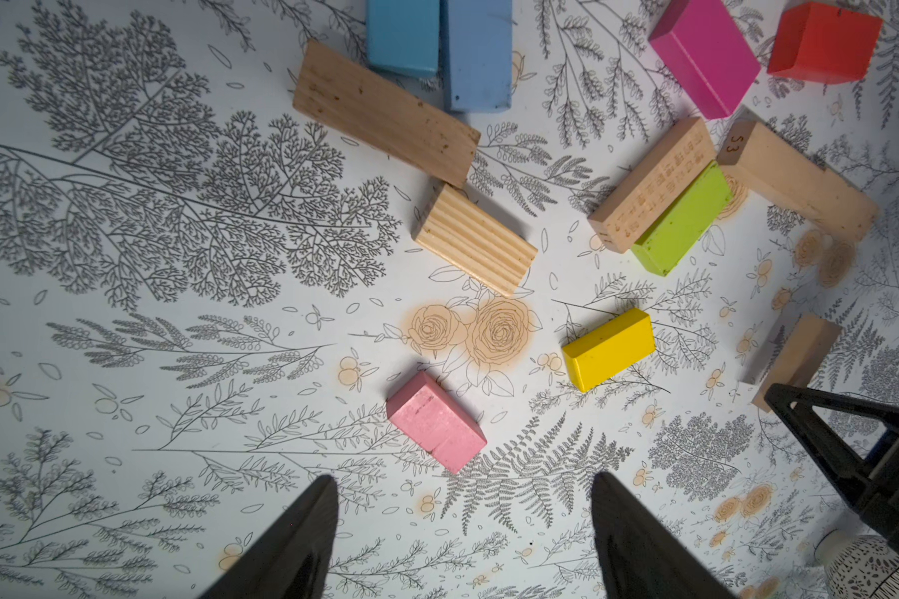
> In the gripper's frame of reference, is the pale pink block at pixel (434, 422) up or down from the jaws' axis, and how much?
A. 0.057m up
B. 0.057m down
B
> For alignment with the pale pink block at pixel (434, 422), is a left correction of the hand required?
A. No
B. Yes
B
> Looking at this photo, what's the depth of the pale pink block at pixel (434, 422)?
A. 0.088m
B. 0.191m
B
